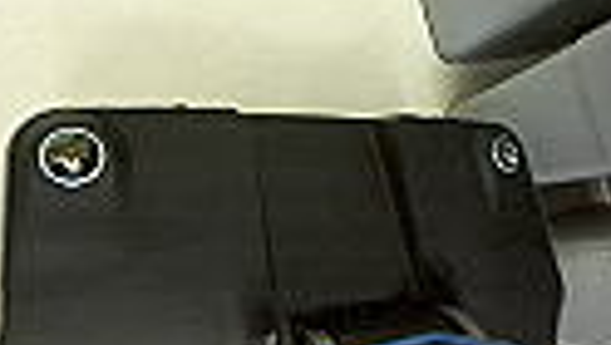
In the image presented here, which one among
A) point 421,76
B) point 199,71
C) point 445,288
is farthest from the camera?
point 421,76

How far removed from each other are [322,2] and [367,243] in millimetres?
576

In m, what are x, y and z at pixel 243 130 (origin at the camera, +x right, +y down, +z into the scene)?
(-0.066, -0.046, 0.492)

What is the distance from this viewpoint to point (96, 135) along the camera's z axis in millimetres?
440

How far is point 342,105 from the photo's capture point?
88.6 cm

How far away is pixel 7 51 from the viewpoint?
2.237 feet

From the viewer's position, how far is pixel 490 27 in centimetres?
87.9

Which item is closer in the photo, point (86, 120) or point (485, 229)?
point (86, 120)

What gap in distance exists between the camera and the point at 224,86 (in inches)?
31.50

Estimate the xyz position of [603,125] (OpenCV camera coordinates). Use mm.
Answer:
(450, -71, 643)

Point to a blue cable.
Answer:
[436,342]

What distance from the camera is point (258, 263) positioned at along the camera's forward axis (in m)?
0.46

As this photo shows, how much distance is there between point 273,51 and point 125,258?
532 mm

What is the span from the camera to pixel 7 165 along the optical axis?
1.361ft

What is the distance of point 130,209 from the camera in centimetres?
44.2

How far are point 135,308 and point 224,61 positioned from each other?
0.50 metres

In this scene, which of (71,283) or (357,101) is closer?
(71,283)

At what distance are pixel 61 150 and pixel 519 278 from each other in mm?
554
